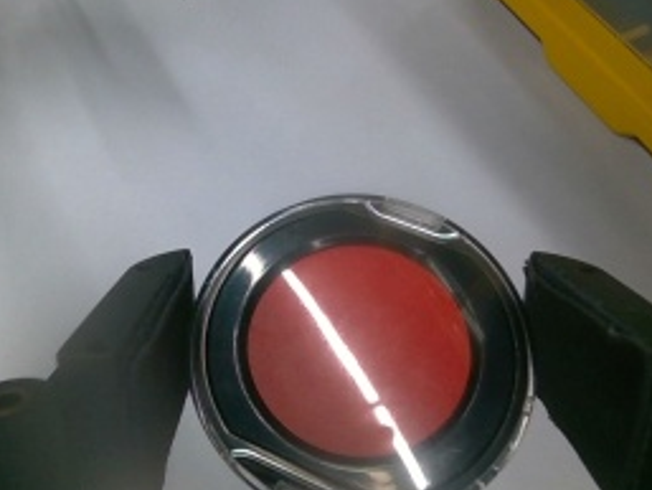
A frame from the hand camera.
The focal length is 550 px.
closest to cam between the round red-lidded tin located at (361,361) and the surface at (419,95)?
round red-lidded tin located at (361,361)
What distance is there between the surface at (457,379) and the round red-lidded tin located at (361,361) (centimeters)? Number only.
1.4
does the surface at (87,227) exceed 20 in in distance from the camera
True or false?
False.
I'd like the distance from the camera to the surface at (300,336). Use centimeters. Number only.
8.4
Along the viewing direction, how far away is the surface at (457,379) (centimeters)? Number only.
8.2
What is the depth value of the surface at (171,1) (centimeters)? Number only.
30.0
